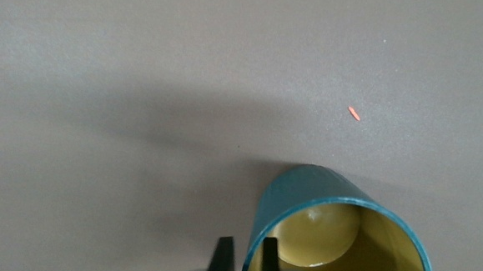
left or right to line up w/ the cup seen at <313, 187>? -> Going by the photo, right.
